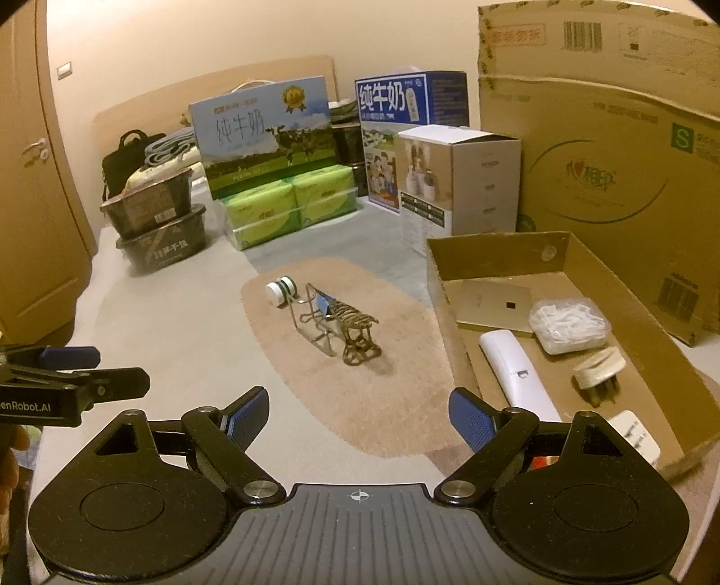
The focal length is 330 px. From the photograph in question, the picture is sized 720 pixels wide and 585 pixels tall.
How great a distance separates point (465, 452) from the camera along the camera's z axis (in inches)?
9.65

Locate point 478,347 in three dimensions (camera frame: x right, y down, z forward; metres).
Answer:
(0.123, 0.037, 0.333)

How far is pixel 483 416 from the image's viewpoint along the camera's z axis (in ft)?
0.314

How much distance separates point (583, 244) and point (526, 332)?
0.173m

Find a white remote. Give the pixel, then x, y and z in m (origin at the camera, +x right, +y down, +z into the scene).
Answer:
[518,374], at (0.144, 0.057, 0.278)

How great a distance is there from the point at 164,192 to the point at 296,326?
0.406 m

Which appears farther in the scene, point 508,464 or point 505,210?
point 505,210

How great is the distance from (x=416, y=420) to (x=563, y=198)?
1.139 feet

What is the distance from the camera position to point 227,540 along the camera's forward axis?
42 millimetres

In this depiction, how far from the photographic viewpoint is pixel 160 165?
993 millimetres

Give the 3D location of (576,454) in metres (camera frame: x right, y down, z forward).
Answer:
(0.050, 0.033, 0.060)

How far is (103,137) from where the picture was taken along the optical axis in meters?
1.096

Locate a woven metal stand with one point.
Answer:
(356, 331)

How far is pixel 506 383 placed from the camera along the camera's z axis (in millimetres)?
279

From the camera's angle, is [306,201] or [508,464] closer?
[508,464]

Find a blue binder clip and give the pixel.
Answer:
[323, 303]

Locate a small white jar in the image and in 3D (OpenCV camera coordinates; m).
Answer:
(280, 290), at (-0.101, -0.027, 0.425)

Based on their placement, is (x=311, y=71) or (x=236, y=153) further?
(x=311, y=71)

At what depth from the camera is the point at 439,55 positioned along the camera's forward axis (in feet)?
3.390

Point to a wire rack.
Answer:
(315, 326)

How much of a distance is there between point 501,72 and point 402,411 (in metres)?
0.463

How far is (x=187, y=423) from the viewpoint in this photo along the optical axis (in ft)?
0.262

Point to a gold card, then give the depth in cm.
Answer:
(493, 306), 36.9 cm
